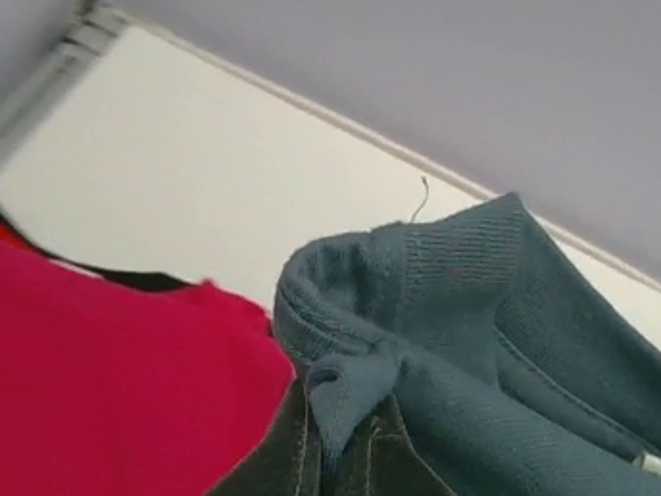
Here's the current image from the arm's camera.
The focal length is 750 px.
the depth at the spot at pixel (152, 460), in cm? Answer in JSON.
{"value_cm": 36.3}
Give the depth of the grey-teal t-shirt near (575, 398) relative to the camera. [cm] Answer in JSON.
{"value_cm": 17.1}
Taking the spot at pixel (170, 446) as the reference, how far behind it is the spot at pixel (279, 118) in depth, in cm? Answer in JSON.
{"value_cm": 31.5}
Looking at this photo, what's the depth of the spot at pixel (248, 439), in cm? Answer in JSON.
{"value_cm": 38.4}
How far into the scene is the spot at pixel (195, 352), counting from the camera, in cm? Answer in JSON.
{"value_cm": 39.7}
